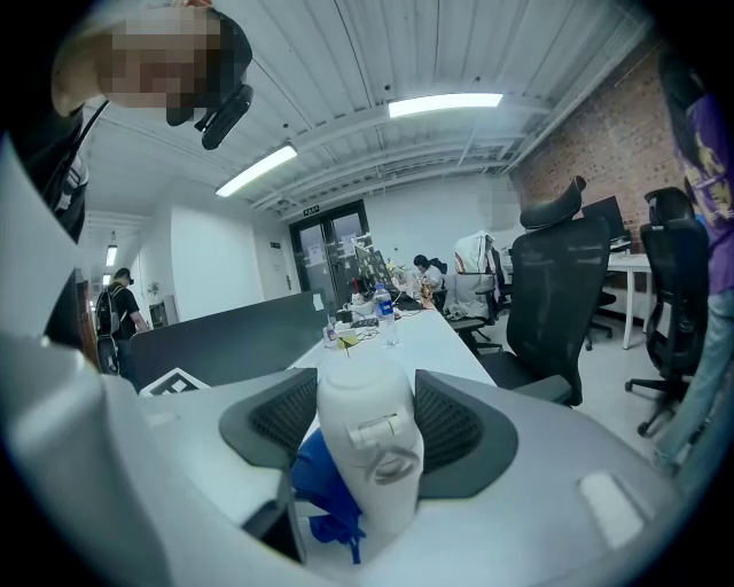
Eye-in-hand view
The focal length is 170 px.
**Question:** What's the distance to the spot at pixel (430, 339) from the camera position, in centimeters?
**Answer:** I'd estimate 58.2 cm.

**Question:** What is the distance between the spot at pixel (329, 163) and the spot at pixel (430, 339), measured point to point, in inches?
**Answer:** approx 112.1 in

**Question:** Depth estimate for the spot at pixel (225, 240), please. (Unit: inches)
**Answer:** It's about 83.6 in away.

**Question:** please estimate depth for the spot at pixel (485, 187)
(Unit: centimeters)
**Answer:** 271.0 cm, roughly.

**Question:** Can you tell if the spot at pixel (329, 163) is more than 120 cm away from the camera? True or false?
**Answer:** True

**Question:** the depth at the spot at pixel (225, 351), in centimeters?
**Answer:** Roughly 34.2 cm.

